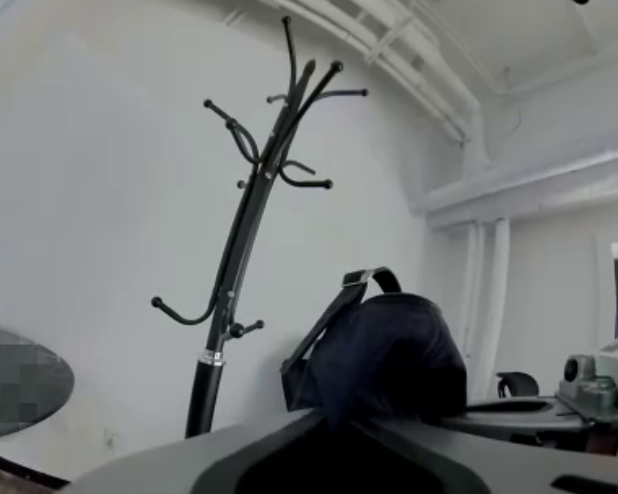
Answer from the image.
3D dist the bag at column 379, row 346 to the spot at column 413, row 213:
169.4 cm
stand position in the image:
column 239, row 249
